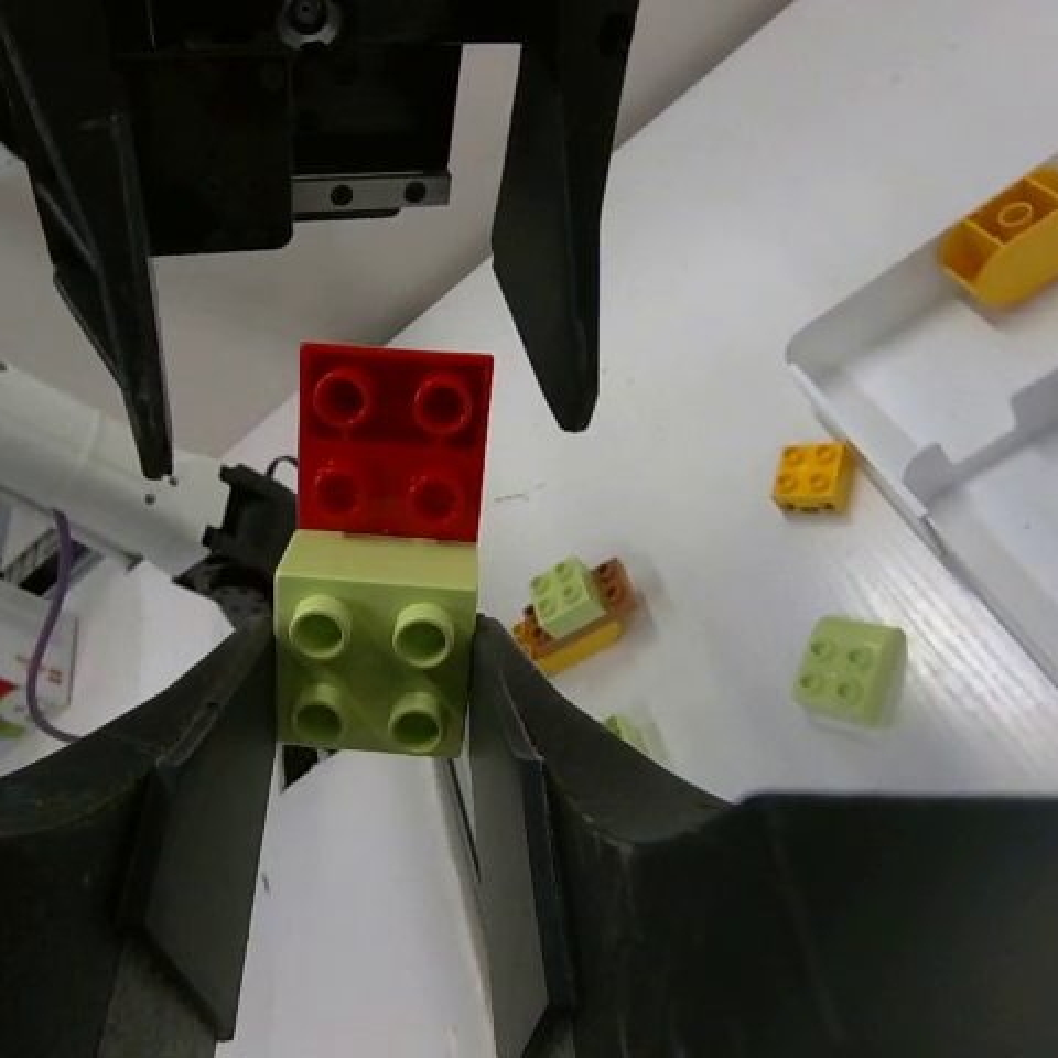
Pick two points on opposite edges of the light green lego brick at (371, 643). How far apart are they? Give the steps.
Real size ≈ 3.4 cm
Edge pixels: (363, 748), (380, 537)
Size in the image = √((380 - 363)² + (748 - 537)²) = 212 px
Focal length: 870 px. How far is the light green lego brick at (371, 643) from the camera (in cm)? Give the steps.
Distance = focal length × real size / size in the image = 870 × 3.4 / 212 = 14.0 cm
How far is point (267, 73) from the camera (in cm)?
19.4
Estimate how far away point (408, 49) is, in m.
0.21
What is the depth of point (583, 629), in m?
0.47
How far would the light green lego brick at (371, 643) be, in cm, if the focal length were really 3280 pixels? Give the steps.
Distance = focal length × real size / size in the image = 3280 × 3.4 / 212 = 52.6 cm
